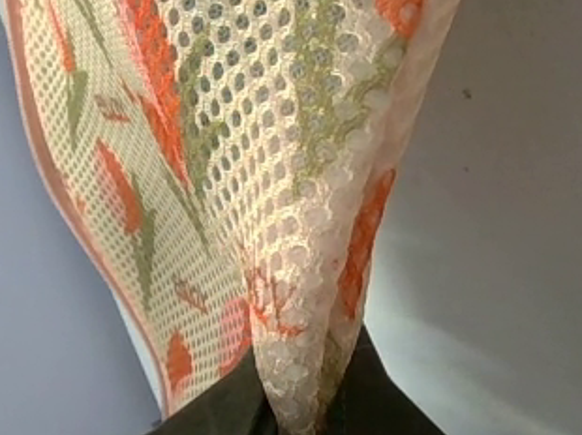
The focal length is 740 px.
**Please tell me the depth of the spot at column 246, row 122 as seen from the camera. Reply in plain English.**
Depth: 9.7 centimeters.

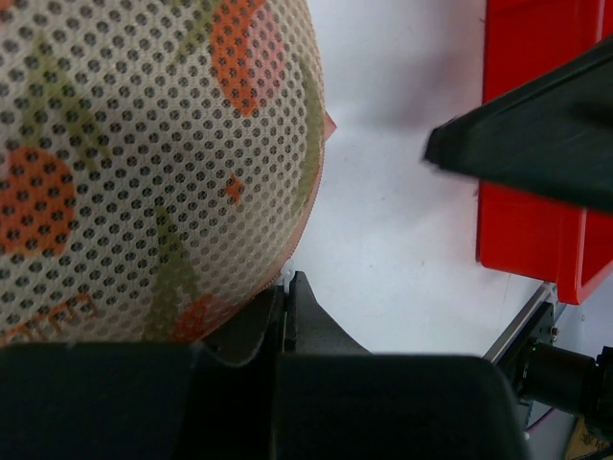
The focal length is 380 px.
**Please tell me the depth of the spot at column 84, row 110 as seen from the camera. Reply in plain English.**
Depth: 7.5 centimeters.

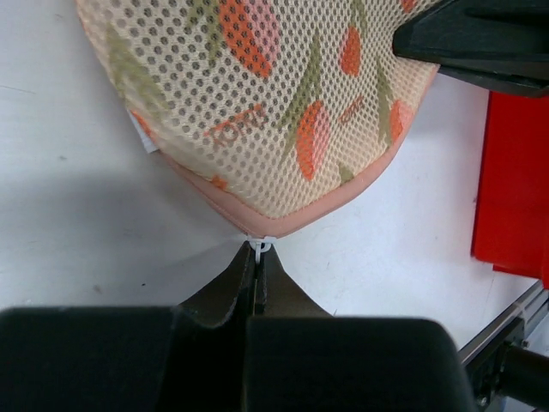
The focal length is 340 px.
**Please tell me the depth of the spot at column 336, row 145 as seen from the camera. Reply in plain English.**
Depth: 14.0 centimeters.

